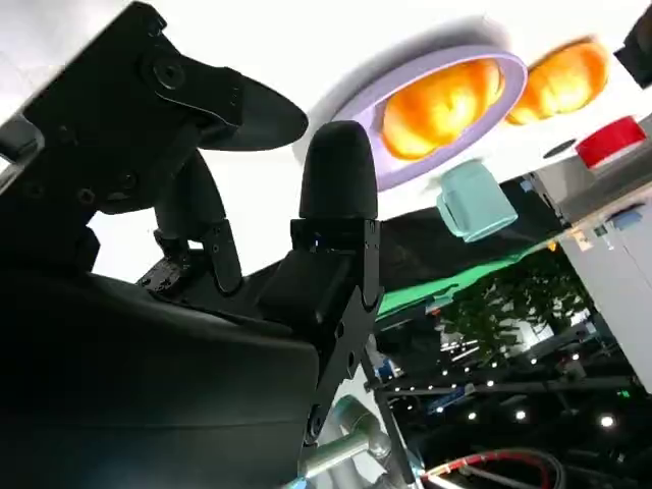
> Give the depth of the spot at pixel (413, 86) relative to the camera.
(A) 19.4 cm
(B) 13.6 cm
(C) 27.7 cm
(C) 27.7 cm
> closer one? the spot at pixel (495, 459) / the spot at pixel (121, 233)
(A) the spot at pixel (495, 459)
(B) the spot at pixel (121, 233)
(B) the spot at pixel (121, 233)
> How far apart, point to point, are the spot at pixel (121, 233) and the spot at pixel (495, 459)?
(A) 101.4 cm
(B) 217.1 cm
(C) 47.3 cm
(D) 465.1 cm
(D) 465.1 cm
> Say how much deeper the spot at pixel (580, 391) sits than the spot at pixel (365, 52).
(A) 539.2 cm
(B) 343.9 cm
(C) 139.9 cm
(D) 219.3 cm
(B) 343.9 cm
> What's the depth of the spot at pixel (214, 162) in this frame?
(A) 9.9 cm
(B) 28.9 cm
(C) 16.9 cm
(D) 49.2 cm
(B) 28.9 cm
